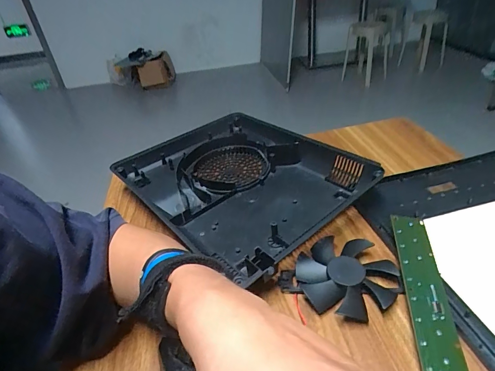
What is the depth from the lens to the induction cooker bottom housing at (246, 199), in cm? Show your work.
Edges: (236, 283), (378, 163)
Actual size across the view ≈ 29.0 cm
Apparent size = √((378 - 236)² + (283 - 163)²) = 186 px
Focal length ≈ 330 px
Depth = focal length × actual size / apparent size = 330 × 29.0 / 186 = 51.5 cm
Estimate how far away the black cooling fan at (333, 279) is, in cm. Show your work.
Edges: (277, 279), (401, 279)
Actual size across the view ≈ 13.5 cm
Apparent size = 401 - 277 = 124 px
Depth = focal length × actual size / apparent size = 330 × 13.5 / 124 = 35.9 cm
